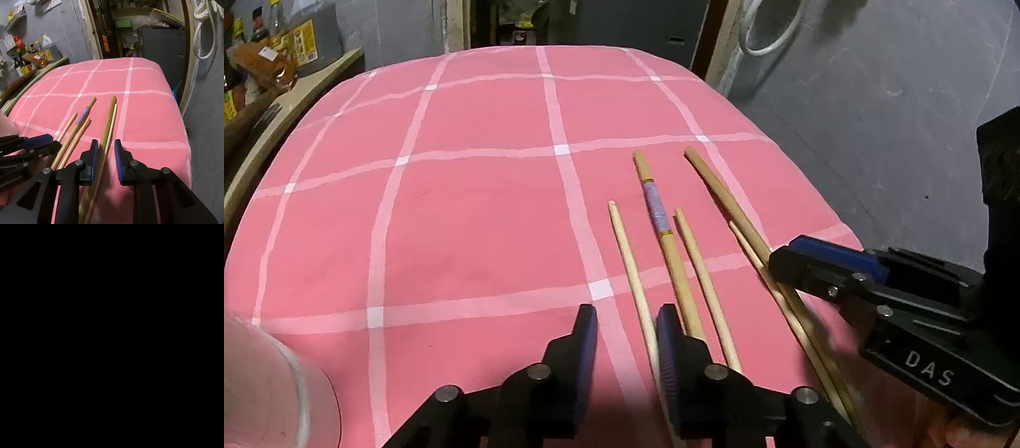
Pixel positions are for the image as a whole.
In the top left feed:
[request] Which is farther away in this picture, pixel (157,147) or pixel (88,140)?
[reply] Pixel (88,140)
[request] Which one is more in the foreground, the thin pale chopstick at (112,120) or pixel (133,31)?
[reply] The thin pale chopstick at (112,120)
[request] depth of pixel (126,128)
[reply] Around 153 millimeters
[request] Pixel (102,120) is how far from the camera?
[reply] Around 171 millimeters
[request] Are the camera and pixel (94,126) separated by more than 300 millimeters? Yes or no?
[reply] No
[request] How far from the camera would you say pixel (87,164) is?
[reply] Around 78 millimeters
